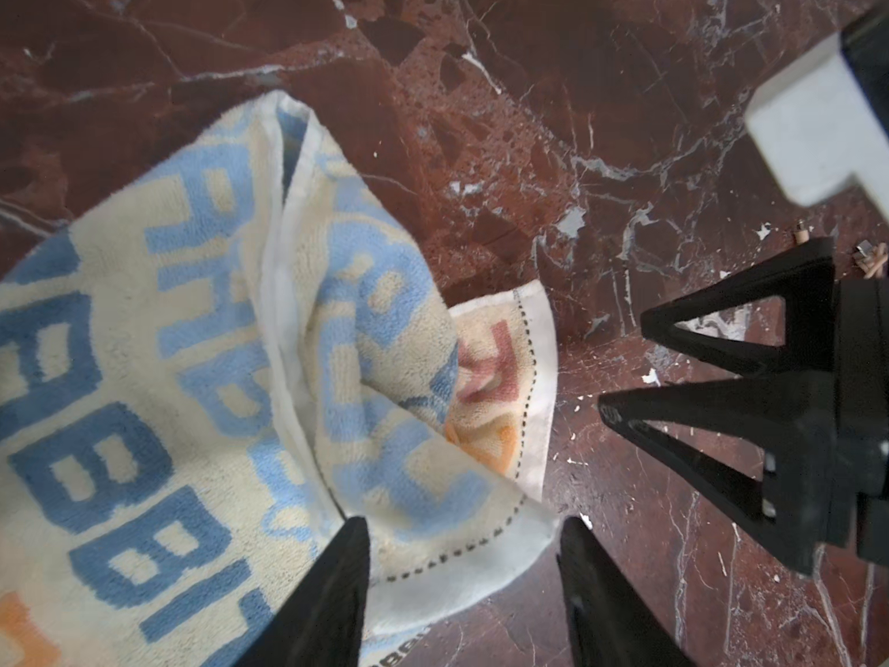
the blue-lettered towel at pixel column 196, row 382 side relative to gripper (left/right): left
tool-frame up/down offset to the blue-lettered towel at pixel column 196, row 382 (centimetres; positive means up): 0.5
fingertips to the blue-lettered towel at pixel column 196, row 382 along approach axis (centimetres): 5.7
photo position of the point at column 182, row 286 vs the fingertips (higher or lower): higher
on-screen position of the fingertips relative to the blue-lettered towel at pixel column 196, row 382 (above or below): below
